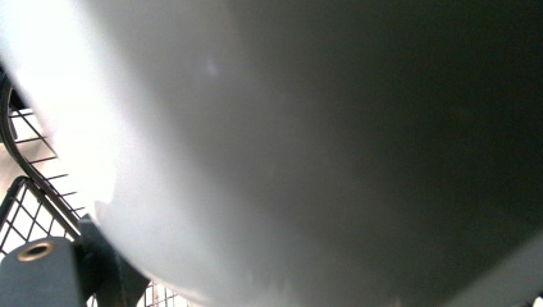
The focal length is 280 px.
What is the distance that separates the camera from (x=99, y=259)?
0.072 m

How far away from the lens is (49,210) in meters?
0.151

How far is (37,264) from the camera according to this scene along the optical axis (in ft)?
0.201

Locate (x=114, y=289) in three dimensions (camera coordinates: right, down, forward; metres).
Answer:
(-0.041, 0.036, 0.073)

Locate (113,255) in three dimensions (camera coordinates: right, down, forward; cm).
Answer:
(-4.1, 2.6, 7.1)

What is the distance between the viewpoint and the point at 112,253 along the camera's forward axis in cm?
7.1

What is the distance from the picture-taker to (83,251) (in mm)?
71

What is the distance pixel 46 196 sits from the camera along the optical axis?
0.147 metres

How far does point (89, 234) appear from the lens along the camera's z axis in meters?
0.071

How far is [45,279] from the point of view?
0.188 ft

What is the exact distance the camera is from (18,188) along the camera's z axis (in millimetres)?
130
